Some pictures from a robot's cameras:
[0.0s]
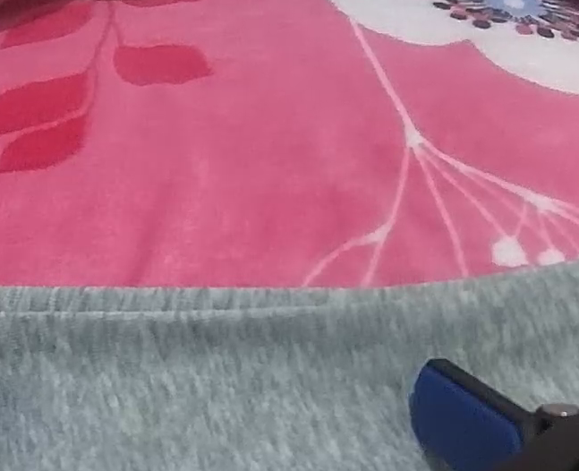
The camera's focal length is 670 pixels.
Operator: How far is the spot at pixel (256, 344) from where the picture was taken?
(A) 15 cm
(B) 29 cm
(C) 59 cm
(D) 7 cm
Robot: A
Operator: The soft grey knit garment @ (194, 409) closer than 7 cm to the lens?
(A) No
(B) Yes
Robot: A
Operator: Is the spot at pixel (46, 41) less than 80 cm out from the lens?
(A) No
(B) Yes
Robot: B
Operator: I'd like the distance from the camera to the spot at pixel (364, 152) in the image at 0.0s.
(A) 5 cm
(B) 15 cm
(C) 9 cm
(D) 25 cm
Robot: D
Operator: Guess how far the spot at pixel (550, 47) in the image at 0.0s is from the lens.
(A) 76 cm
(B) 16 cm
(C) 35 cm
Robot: C
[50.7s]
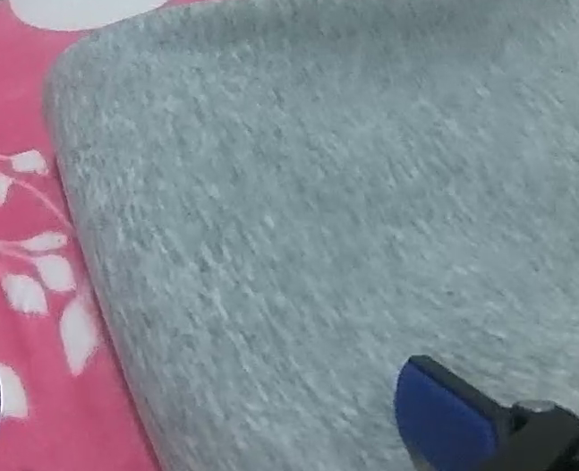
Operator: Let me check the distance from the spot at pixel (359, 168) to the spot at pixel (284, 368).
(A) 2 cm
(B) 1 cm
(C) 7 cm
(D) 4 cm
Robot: C
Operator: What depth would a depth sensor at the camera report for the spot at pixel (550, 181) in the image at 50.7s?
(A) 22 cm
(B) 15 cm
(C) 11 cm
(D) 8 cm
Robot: A
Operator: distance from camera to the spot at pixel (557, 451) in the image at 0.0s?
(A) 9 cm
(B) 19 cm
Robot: A
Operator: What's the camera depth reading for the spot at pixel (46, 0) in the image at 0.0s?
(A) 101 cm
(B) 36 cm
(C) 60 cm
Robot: B
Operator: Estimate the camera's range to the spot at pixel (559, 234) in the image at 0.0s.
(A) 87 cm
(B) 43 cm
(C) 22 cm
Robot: C
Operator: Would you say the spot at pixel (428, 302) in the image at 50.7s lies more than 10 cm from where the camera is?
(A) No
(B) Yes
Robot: B
